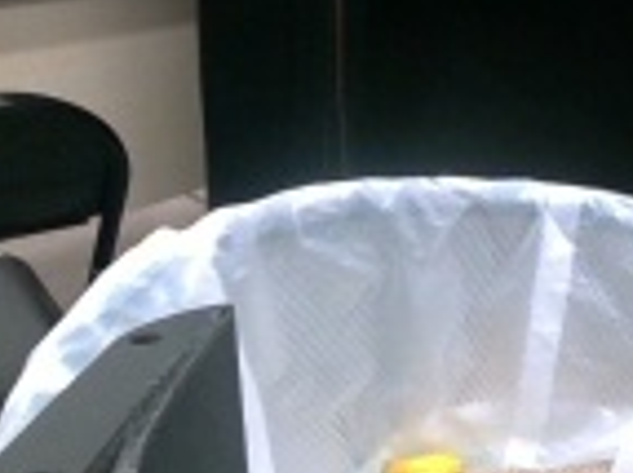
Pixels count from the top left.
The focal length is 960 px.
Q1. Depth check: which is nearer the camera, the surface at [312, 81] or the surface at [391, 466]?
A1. The surface at [391, 466].

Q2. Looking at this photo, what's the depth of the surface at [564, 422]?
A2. 33.0 centimetres.

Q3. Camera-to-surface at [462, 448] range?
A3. 34.3 centimetres.

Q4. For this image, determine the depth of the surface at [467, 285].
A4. 31.9 centimetres.

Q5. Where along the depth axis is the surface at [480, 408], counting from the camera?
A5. 33.8 centimetres.

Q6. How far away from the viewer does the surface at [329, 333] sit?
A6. 31.4 centimetres.

